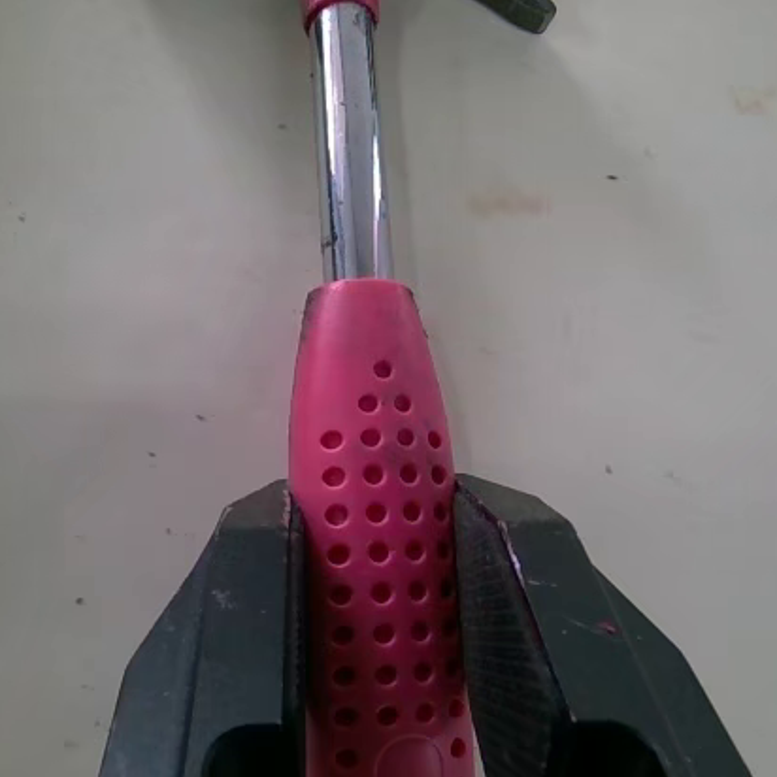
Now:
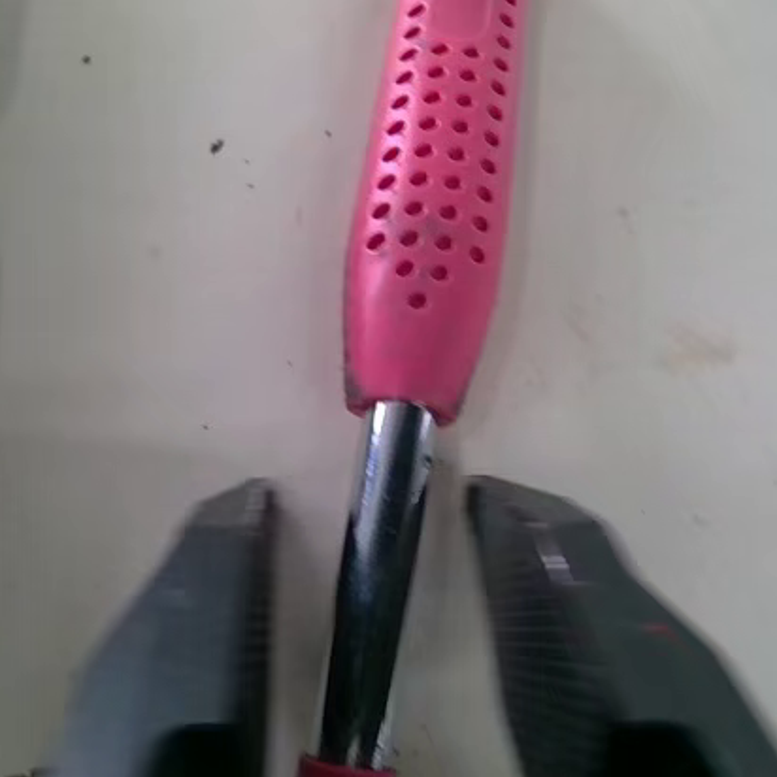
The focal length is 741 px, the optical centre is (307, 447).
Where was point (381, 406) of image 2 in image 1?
moved
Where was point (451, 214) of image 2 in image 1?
moved
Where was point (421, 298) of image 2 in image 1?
moved
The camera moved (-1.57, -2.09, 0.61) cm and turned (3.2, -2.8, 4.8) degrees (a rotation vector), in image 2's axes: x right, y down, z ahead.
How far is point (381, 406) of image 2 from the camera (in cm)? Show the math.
Same point in image 1: it moved, so can't triangulate
Estimated depth ≈ 9.8 cm
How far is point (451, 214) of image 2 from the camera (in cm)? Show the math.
Same point in image 1: it moved, so can't triangulate
Estimated depth ≈ 9.7 cm
